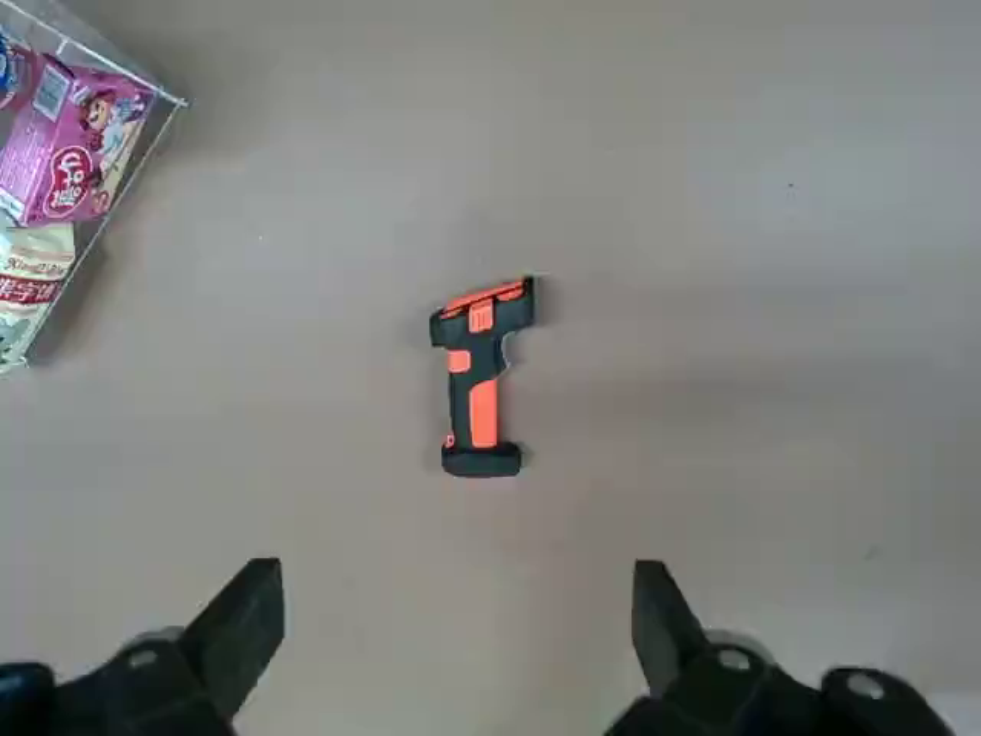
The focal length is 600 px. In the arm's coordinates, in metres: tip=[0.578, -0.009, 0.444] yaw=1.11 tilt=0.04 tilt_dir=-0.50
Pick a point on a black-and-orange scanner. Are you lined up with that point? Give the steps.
Black-and-orange scanner: pixel (483, 374)
Where the gripper would land: (492, 359)
Offset right in the picture ≈ -0.009 m
Offset up in the picture ≈ -0.014 m
Picture right, in the arm's axes = (cos(yaw), sin(yaw)) = (cos(1.11), sin(1.11)) = (0.445, 0.896)
Picture up, in the arm's axes = (-sin(yaw), cos(yaw)) = (-0.896, 0.445)
Move = offset right × picture right + offset up × picture up = -0.009 × (0.445, 0.896) + (-0.014) × (-0.896, 0.445) = (0.009, -0.014) m
Target = tip + move = (0.578, -0.009) + (0.009, -0.014) = (0.587, -0.023) m
Length of the move = √(0.009² + (-0.014)²) = 0.017 m
Lined up (within 0.02 m)? 0.017 < 0.02, so yes
